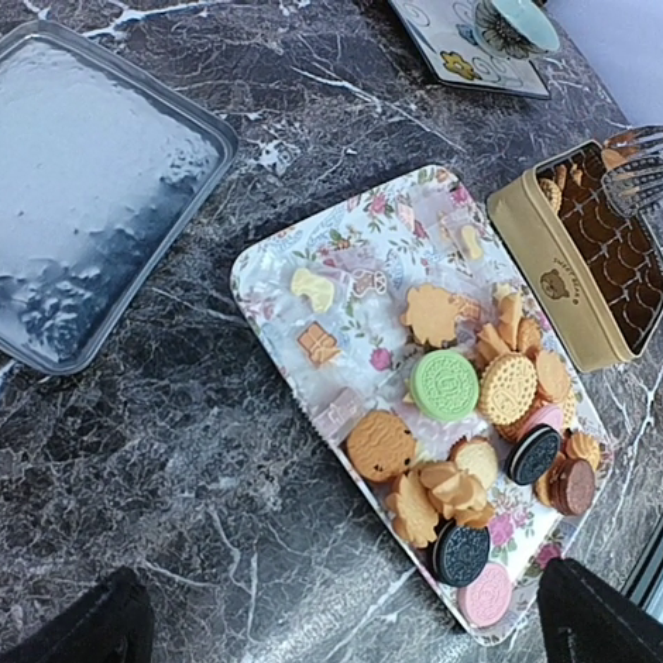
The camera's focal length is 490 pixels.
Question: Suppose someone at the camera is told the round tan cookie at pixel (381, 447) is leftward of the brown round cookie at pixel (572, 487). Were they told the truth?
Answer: yes

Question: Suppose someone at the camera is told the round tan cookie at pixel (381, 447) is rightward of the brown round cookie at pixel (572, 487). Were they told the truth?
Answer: no

